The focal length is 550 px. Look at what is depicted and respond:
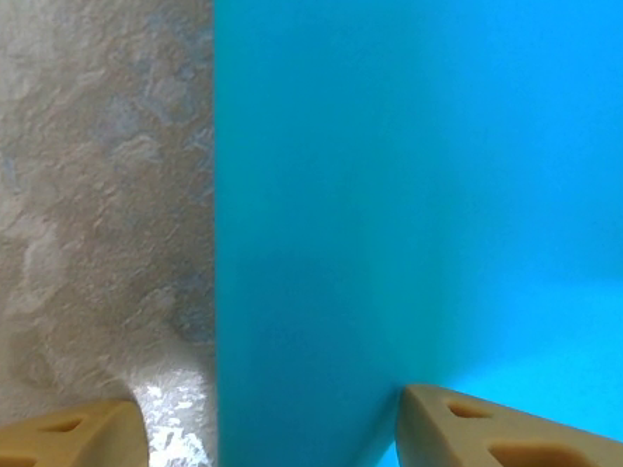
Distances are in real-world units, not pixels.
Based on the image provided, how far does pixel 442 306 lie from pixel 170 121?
0.055 m

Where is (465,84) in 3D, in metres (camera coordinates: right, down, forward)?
(0.023, -0.022, 0.083)

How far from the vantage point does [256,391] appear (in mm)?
92

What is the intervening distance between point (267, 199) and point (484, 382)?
0.055 meters

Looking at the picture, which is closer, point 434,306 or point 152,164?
point 152,164

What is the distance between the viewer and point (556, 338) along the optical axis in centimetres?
10.6

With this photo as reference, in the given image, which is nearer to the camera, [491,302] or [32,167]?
[32,167]

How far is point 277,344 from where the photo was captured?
89mm

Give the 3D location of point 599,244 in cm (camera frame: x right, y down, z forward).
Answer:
(5.0, 0.2, 10.1)

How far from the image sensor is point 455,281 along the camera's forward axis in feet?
0.311

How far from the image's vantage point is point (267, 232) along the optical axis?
82 mm

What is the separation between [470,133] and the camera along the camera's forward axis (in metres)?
0.086

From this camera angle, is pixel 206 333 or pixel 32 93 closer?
pixel 32 93

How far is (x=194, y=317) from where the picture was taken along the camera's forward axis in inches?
3.36

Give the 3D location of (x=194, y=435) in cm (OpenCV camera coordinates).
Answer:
(-2.0, 3.5, 9.4)

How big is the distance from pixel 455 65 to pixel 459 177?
17 millimetres

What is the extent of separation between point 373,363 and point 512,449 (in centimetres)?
2.6

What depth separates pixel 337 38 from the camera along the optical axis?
7.5 cm

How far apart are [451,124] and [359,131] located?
0.048 feet

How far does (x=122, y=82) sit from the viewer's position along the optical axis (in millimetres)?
70
